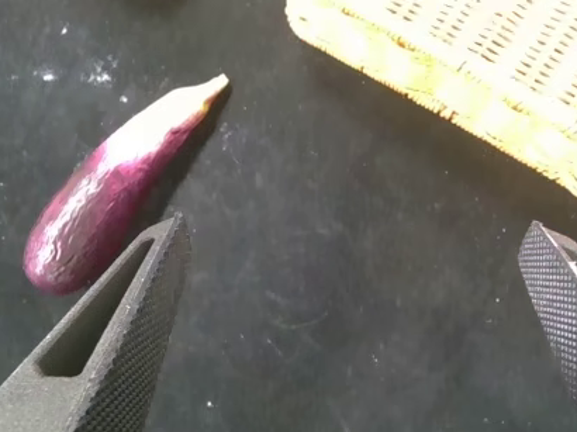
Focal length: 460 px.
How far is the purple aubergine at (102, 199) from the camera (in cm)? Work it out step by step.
True size ≈ 14.9 cm
Endpoints: (43, 289), (176, 88)
Size in the image = √((176 - 43)² + (289 - 88)²) = 241 px
Distance from the camera = focal length · true size / size in the image = 460 · 14.9 / 241 = 28.4 cm
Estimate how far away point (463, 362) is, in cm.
25.7
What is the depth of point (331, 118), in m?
0.287
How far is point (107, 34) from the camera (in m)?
0.323
